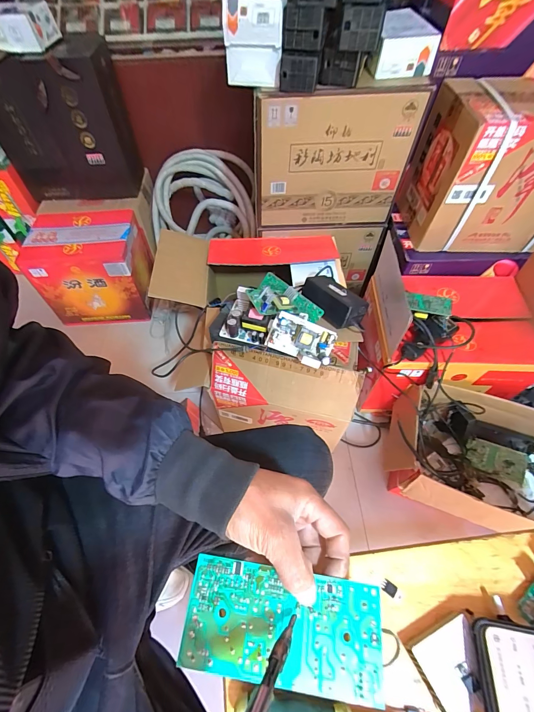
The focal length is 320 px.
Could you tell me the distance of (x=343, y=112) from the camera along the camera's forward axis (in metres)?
0.76

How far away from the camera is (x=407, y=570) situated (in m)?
0.28

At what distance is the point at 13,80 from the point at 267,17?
650 millimetres

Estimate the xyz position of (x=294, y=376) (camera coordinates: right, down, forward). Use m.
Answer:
(0.052, 0.046, 0.635)

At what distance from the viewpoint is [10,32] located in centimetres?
75.3

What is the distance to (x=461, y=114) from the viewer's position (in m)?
0.71

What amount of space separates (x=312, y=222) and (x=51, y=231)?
2.600 feet

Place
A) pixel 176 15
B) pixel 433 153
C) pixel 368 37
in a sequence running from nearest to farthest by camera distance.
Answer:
1. pixel 368 37
2. pixel 433 153
3. pixel 176 15

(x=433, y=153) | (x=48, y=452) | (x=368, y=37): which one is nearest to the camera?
(x=48, y=452)

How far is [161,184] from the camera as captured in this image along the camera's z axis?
1.13 m

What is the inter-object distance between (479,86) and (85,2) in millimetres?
1002

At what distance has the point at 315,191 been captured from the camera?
2.939ft

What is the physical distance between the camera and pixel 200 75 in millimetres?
959

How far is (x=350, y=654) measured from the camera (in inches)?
8.61

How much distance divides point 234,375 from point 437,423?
606 millimetres

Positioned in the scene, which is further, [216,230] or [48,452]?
[216,230]

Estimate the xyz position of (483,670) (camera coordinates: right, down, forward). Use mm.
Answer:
(159, 235, 227)

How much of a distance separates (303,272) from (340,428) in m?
0.46

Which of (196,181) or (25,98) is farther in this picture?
(196,181)

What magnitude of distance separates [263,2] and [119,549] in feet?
3.05

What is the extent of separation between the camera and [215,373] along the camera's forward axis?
26.64 inches

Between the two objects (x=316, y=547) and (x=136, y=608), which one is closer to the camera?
(x=316, y=547)

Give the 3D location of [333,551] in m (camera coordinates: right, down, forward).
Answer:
(0.054, 0.165, 0.256)
